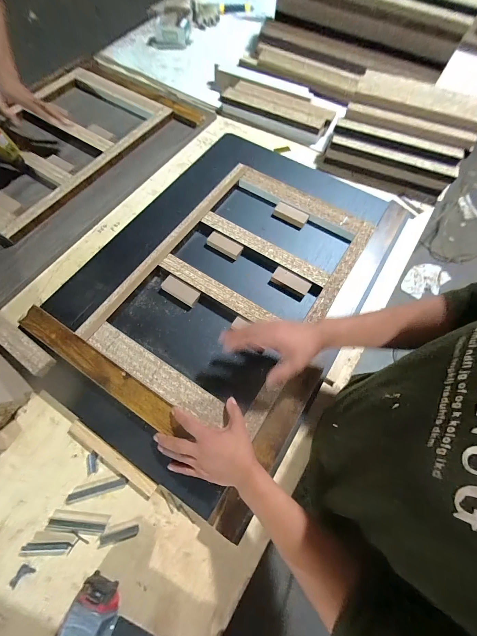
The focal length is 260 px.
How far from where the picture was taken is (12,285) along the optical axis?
0.55 metres

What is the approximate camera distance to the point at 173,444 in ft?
1.31

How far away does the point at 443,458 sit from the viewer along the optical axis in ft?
0.58

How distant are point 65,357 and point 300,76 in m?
1.10

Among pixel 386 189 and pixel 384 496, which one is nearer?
pixel 384 496

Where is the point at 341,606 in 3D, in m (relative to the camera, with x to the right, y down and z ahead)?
(0.090, 0.254, 0.225)

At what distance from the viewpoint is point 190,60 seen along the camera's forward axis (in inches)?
40.04

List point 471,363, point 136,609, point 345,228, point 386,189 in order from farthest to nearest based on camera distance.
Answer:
point 386,189 → point 345,228 → point 136,609 → point 471,363

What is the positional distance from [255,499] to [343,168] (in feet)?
2.66

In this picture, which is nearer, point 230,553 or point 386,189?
point 230,553

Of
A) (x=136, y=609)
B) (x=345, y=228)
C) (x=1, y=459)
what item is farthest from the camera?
(x=345, y=228)

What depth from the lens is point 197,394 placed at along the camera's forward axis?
442mm

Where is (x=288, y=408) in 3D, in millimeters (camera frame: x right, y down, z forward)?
(84, 155, 444)

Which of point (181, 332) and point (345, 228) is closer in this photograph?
point (181, 332)

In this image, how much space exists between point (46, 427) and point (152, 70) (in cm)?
112.3

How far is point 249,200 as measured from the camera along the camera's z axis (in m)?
0.68

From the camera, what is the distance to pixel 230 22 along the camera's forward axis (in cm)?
105.5

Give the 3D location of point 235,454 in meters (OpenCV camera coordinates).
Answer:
(-0.005, 0.198, 0.371)

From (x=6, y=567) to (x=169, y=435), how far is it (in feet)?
0.97

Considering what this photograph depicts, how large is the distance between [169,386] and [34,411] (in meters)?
0.25

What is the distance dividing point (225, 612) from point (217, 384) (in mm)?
318

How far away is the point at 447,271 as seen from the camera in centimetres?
171.4

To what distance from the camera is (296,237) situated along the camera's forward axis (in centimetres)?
63.0
